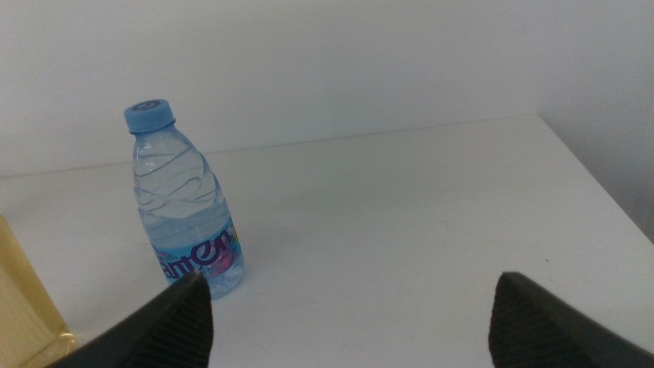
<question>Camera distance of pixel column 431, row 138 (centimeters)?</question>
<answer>60.5 centimeters</answer>
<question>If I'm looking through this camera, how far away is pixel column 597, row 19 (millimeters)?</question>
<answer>545 millimeters</answer>
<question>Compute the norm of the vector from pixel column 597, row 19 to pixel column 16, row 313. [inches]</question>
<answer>25.5 inches</answer>
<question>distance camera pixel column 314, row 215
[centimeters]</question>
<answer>47.9 centimeters</answer>
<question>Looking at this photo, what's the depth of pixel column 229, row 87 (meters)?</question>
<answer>0.612 meters</answer>
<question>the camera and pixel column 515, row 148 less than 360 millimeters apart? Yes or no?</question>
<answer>no</answer>
